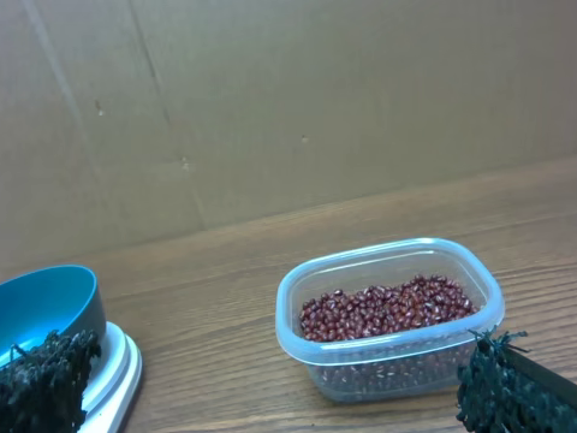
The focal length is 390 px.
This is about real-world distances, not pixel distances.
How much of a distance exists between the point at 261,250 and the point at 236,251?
4.0 cm

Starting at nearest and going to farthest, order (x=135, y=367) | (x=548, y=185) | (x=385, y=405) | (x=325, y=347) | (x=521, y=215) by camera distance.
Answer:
(x=325, y=347) → (x=385, y=405) → (x=135, y=367) → (x=521, y=215) → (x=548, y=185)

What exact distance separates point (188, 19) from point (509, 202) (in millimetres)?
496

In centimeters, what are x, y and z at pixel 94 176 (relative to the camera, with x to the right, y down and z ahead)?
(-31.5, -6.5, 62.5)

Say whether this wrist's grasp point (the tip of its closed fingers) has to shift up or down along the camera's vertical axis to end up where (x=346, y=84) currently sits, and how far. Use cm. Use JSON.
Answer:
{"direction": "up", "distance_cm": 22.5}

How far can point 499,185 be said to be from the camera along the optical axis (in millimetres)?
557

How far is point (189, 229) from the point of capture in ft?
2.170

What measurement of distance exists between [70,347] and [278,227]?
0.514m

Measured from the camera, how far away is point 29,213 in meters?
0.652

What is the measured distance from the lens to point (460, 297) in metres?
0.308

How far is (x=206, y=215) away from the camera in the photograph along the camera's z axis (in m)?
0.651

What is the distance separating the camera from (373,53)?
54.9cm

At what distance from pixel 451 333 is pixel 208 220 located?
47.8 centimetres

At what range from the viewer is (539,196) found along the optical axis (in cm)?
50.5

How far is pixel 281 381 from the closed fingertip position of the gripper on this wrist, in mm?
257

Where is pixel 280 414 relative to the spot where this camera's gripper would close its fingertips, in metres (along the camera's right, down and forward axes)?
(-0.004, 0.119, 0.207)

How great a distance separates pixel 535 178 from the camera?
0.552m

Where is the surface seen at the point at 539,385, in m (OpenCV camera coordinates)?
(0.046, 0.031, 0.073)

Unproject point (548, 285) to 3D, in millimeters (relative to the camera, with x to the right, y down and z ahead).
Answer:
(239, 64, 360)

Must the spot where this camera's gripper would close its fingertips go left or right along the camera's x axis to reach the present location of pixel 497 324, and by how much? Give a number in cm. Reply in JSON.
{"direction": "right", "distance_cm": 13.5}

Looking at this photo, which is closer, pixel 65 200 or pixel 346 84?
pixel 346 84

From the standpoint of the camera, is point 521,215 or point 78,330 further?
point 521,215

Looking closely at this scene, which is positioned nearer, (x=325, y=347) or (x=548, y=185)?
(x=325, y=347)

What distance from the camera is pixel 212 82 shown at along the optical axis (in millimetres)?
567

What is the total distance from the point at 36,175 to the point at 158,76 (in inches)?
10.49

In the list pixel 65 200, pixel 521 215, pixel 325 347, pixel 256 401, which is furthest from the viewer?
pixel 65 200

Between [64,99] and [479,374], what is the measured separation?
65.2 centimetres
